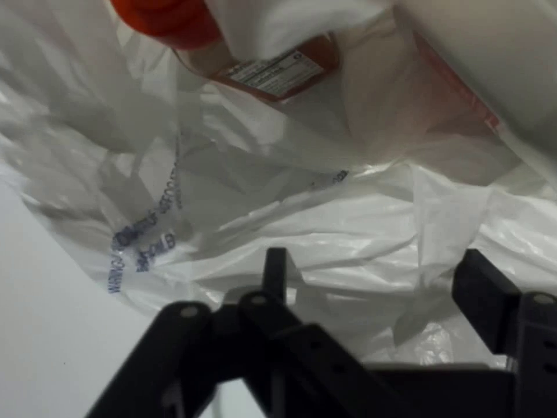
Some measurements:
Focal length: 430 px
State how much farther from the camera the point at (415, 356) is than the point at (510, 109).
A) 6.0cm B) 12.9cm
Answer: A)
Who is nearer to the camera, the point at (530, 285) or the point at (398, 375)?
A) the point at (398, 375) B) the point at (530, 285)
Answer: A)
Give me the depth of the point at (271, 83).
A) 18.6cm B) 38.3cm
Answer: A)
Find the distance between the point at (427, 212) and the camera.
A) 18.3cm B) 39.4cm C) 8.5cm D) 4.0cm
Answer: A)
